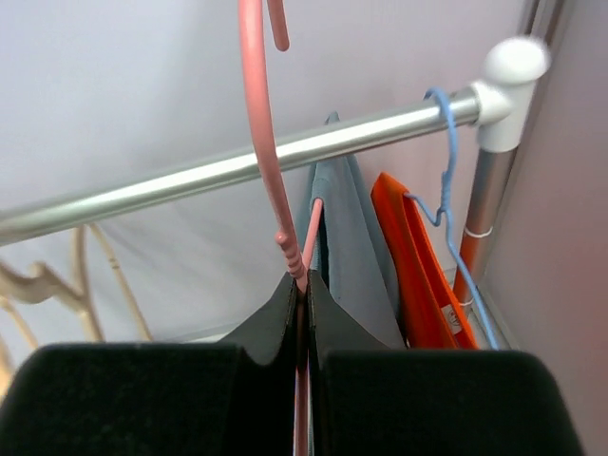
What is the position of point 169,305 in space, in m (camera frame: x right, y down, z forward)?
(-0.243, 0.131, 0.649)

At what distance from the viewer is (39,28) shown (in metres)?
0.31

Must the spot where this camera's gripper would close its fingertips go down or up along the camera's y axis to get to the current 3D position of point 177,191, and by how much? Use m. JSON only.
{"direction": "up", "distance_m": 0.039}

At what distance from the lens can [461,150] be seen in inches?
19.80

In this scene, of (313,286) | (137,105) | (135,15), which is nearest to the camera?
(313,286)

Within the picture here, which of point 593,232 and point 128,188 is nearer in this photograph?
point 128,188

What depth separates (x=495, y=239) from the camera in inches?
24.37

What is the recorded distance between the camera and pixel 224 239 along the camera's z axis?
55.2cm

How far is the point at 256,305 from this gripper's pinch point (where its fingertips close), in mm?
566

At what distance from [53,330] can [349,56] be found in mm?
658

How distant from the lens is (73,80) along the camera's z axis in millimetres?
348

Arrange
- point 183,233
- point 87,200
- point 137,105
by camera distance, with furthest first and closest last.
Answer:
1. point 183,233
2. point 137,105
3. point 87,200

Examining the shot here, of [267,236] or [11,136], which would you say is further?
[267,236]

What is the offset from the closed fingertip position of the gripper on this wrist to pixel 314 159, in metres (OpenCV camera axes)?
(0.005, -0.059, 0.067)

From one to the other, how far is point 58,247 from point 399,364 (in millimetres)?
585

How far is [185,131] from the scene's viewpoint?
40.7 cm

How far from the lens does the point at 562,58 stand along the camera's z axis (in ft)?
1.23

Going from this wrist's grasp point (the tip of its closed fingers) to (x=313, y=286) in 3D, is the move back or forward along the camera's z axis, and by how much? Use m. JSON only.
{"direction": "back", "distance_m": 0.025}

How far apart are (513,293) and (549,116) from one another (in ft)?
1.00

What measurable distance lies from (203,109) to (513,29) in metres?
0.34

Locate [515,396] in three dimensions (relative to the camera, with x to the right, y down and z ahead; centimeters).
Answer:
(1.8, 1.4, 3.2)

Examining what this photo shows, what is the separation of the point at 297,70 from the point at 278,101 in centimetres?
3.9

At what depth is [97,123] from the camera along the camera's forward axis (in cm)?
38.3

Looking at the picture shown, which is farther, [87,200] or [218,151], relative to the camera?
[218,151]

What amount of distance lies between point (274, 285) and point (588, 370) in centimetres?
46.4

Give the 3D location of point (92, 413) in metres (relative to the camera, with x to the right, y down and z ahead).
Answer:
(-0.018, 0.015, 0.031)

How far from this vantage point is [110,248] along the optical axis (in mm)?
522
